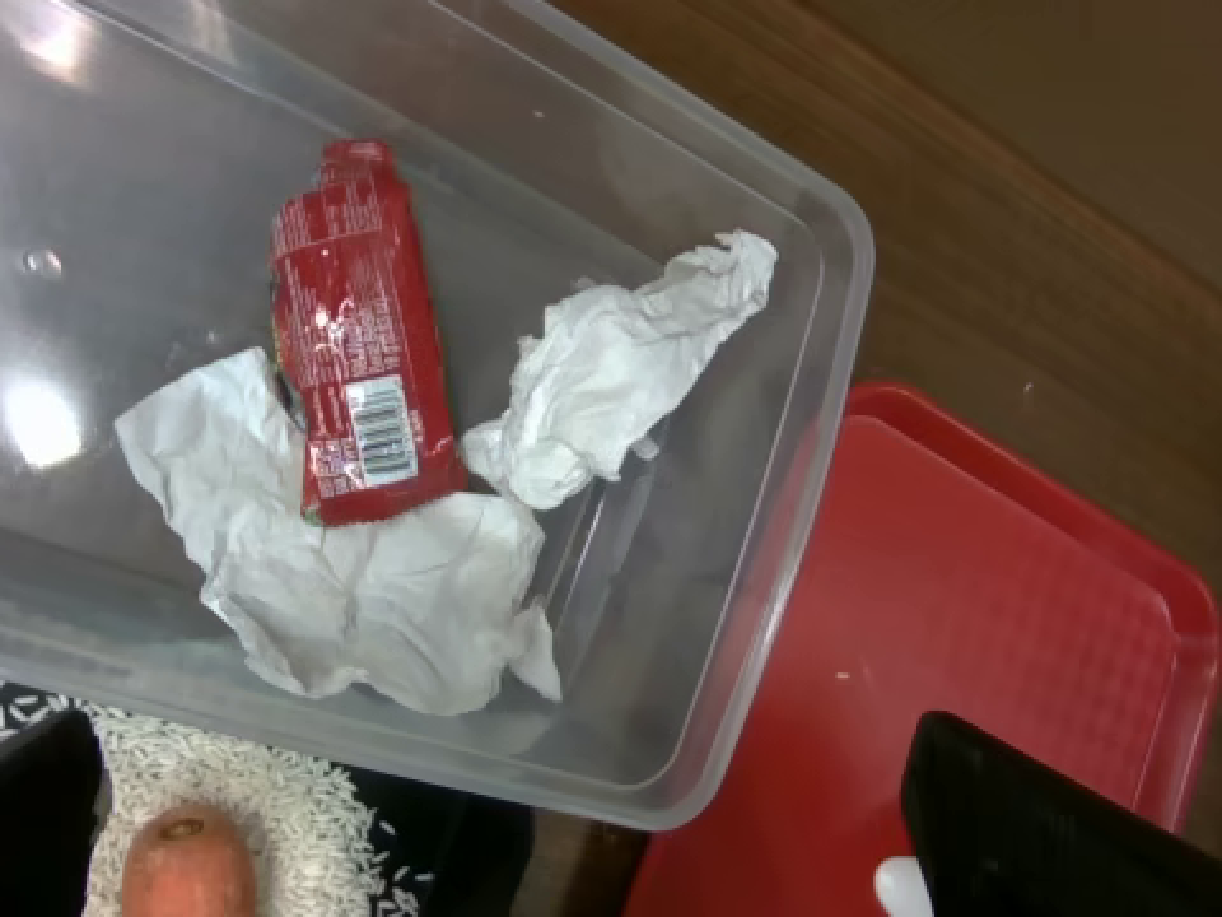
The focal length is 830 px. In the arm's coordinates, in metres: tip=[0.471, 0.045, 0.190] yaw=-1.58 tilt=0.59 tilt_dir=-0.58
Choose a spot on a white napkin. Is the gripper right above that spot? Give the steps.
White napkin: at (375, 602)
Going straight down, the gripper lands at: (320, 591)
Offset right in the image ≈ 0.018 m
Offset up in the image ≈ -0.006 m
Image right, in the arm's axes = (cos(yaw), sin(yaw)) = (cos(-1.58), sin(-1.58)) = (-0.009, -1.000)
Image up, in the arm's axes = (-sin(yaw), cos(yaw)) = (1.000, -0.009)
Move = offset right · image right + offset up · image up = 0.018 · (-0.009, -1.000) + (-0.006) · (1.000, -0.009) = (-0.006, -0.018) m
New position = tip + move = (0.471, 0.045) + (-0.006, -0.018) = (0.465, 0.027) m
Distance to move = √((-0.006)² + (-0.018)²) = 0.019 m
Lined up (within 0.02 m)? 0.019 < 0.02, so yes
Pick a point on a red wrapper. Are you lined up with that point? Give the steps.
Red wrapper: at (352, 319)
Going straight down, the gripper lands at: (320, 591)
Offset right in the image ≈ 0.008 m
Offset up in the image ≈ 0.081 m
Image right, in the arm's axes = (cos(yaw), sin(yaw)) = (cos(-1.58), sin(-1.58)) = (-0.009, -1.000)
Image up, in the arm's axes = (-sin(yaw), cos(yaw)) = (1.000, -0.009)
Move = offset right · image right + offset up · image up = 0.008 · (-0.009, -1.000) + 0.081 · (1.000, -0.009) = (0.081, -0.009) m
New position = tip + move = (0.471, 0.045) + (0.081, -0.009) = (0.552, 0.036) m
Distance to move = √(0.081² + (-0.009)²) = 0.081 m
Lined up (within 0.02 m)? 0.081 ≥ 0.02, so no
